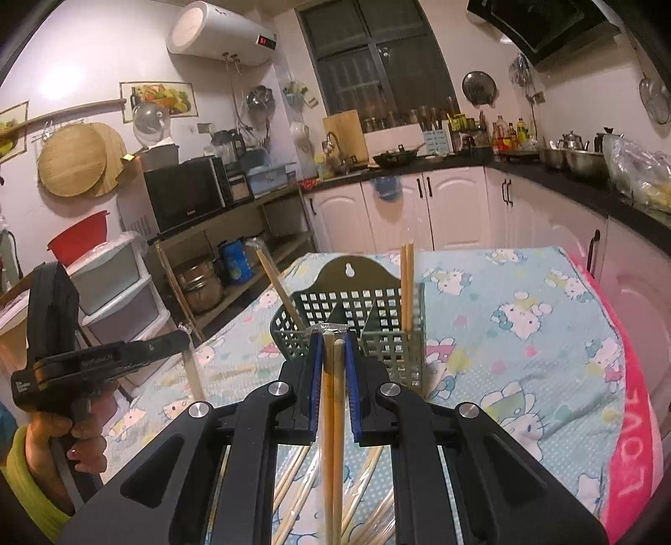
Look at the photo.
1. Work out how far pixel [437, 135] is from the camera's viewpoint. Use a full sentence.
The estimated depth of pixel [437, 135] from the camera is 68.0in.
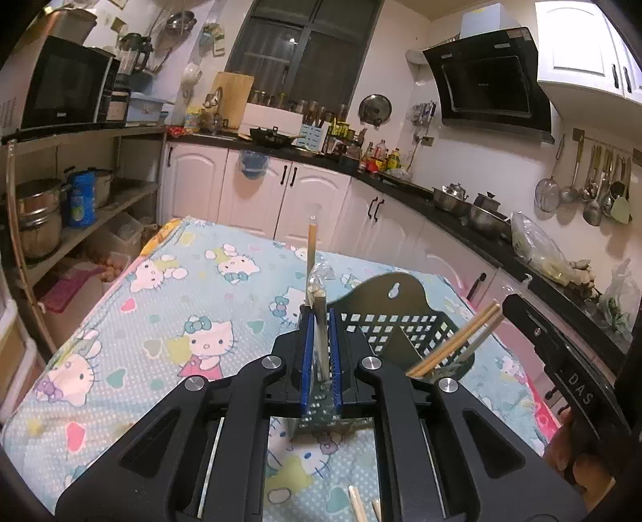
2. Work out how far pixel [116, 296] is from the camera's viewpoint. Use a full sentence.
The estimated depth of pixel [116, 296] from the camera is 10.6in.
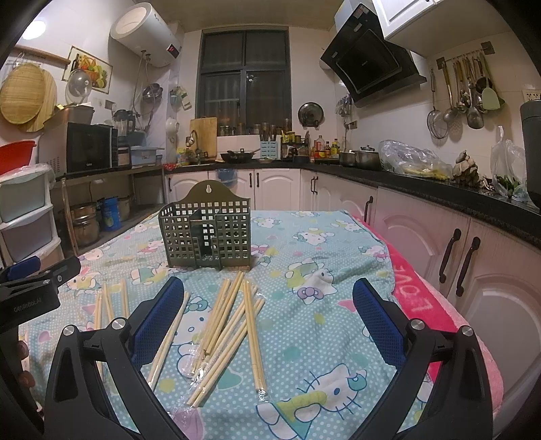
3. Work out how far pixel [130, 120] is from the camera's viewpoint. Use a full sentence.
The estimated depth of pixel [130, 120] from the camera is 43.6in.
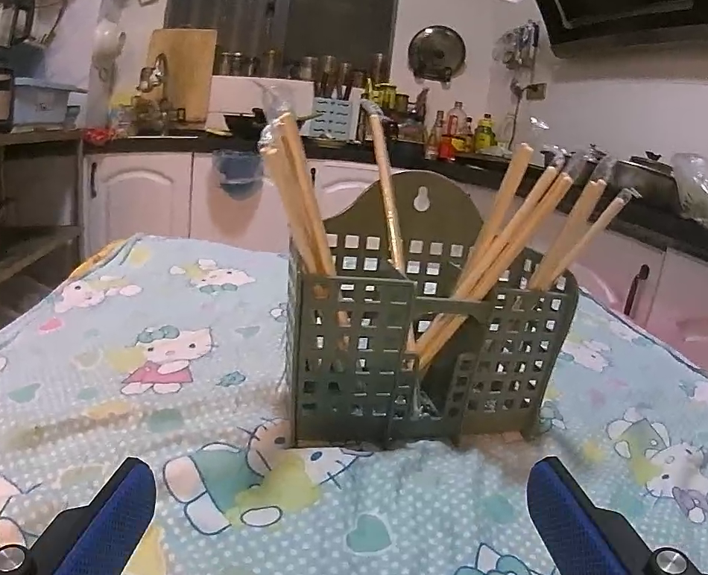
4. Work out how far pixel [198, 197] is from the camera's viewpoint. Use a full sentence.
The estimated depth of pixel [198, 197] from the camera is 62.5in.
